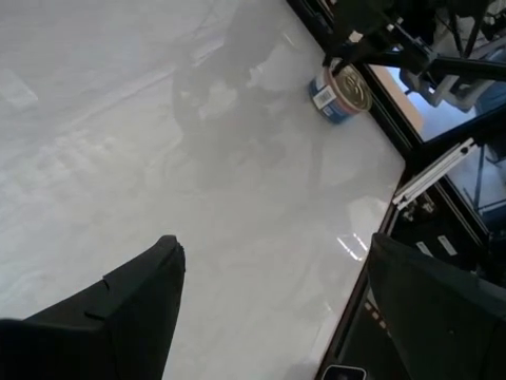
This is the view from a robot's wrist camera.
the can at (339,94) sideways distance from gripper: right by 11.7cm
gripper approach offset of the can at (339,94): 37.5cm
